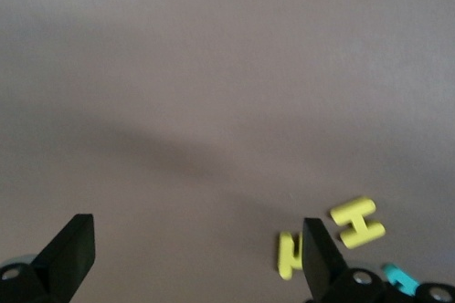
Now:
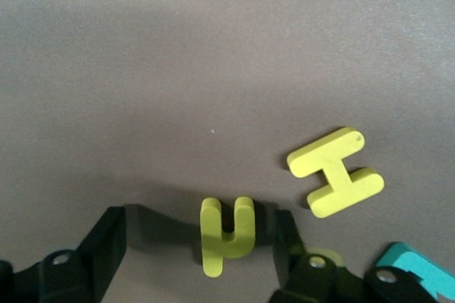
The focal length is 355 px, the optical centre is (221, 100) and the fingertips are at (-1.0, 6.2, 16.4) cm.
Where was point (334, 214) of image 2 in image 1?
[357, 247]
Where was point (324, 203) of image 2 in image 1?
[351, 239]
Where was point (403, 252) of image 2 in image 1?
[392, 269]
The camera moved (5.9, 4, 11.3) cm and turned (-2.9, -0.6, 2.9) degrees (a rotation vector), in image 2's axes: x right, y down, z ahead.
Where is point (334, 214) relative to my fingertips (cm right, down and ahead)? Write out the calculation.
Match in image 1: (357, 247)
Lens distortion: small, but the shift is too small to rely on once the turn is undone
Depth ≈ 15.4 cm
Right of the camera = (x − centre x) × depth / focal length = (334 − 221) × 15.4 / 355 = 4.9 cm
Down from the camera = (y − centre y) × depth / focal length = (214 − 100) × 15.4 / 355 = 4.9 cm
From the fingertips = (right, down, depth) − fingertips = (4.9, 4.9, 15.4) − (-1.0, 6.2, 16.4) = (5.9, -1.3, -1.0) cm
Is that point where the fingertips would close? no
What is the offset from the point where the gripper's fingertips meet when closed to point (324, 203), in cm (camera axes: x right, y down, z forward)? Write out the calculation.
Match in image 1: (351, 239)
Lens distortion: small
Corrected for the turn = (351, 239) rotated by (2.9, 0.6, -2.9) degrees = (359, 212)
Parallax in x = 359 − 324 = 35 px
Pixels from centre = 359 − 221 = 138 px
Depth = (focal length × move right − pixels from centre × move ahead) / parallax = (355 × 5.9 − 138 × 11.3) / 35 = (2094.5 − 1559.4) / 35 = 535.1 / 35 = 15.3 cm
Right of the camera = (x − centre x) × depth / focal length = (324 − 221) × 15.3 / 355 = 4.4 cm
Down from the camera = (y − centre y) × depth / focal length = (203 − 100) × 15.3 / 355 = 4.4 cm
From the fingertips = (right, down, depth) − fingertips = (4.4, 4.4, 15.3) − (-1.0, 6.2, 16.4) = (5.4, -1.8, -1.1) cm
Is that point where the fingertips would close? no
